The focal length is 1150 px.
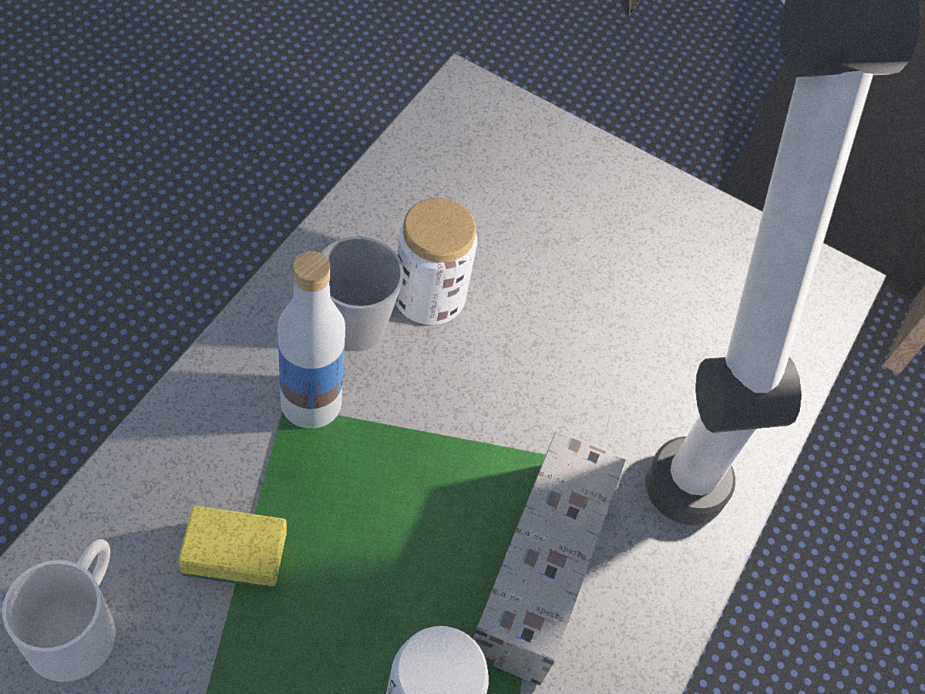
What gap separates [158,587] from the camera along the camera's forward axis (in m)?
1.033

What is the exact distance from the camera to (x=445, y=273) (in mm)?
1130

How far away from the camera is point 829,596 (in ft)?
6.252

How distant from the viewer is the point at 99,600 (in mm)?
937

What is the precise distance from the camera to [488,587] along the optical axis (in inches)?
41.94

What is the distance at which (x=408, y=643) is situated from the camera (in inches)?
36.74

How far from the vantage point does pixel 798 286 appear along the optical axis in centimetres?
88.7

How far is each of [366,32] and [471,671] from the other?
71.66 inches

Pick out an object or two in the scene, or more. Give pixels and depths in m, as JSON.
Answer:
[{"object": "jar", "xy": [435, 260], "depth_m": 1.116}, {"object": "bottle", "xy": [311, 346], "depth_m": 1.009}]

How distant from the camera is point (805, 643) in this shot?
185.8 cm

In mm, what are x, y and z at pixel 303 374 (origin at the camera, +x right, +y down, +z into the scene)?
(-144, 25, 1043)

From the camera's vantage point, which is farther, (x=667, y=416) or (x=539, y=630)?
(x=667, y=416)

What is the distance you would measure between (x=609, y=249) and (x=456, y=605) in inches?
17.89

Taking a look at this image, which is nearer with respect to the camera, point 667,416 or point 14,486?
point 667,416

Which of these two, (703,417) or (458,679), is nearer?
(458,679)

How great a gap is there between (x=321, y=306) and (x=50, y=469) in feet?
3.504

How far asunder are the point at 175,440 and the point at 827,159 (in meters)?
0.650

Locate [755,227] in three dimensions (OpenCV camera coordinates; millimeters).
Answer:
(339, -139, 1336)
